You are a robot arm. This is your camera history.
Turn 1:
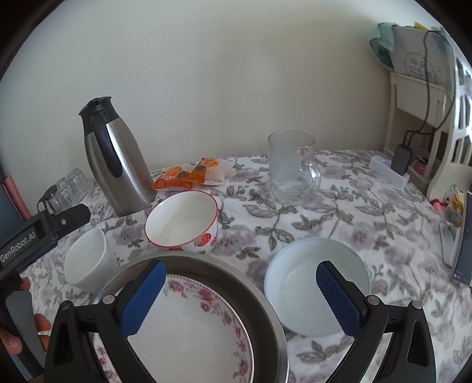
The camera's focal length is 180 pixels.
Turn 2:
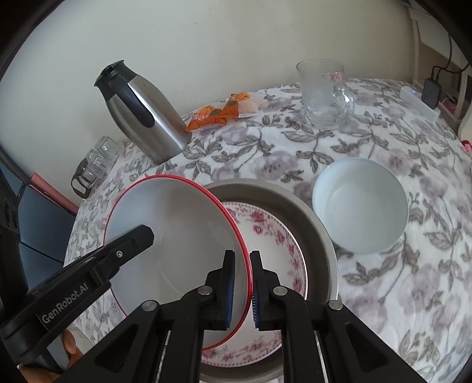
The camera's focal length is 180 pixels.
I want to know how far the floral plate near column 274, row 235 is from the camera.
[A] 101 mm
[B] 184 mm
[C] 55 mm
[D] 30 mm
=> B
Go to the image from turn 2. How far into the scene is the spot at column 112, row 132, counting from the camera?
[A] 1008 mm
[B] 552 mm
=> B
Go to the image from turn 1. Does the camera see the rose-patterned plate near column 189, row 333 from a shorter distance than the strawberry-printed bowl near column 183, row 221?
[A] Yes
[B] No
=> A
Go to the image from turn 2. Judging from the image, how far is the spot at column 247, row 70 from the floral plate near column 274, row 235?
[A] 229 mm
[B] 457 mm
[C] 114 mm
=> B
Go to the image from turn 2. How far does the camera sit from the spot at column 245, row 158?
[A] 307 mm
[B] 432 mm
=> A
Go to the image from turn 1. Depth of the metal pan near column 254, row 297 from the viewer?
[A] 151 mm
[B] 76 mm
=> A
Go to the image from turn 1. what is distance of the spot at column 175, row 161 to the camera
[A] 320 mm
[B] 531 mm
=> B
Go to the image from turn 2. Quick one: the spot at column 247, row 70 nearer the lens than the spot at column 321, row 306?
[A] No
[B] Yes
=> A
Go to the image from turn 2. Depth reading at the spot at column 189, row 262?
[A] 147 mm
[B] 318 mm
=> A
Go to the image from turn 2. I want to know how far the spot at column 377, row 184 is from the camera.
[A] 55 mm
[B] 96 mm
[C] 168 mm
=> C
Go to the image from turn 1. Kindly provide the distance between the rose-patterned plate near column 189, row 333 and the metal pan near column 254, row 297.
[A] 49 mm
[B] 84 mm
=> B
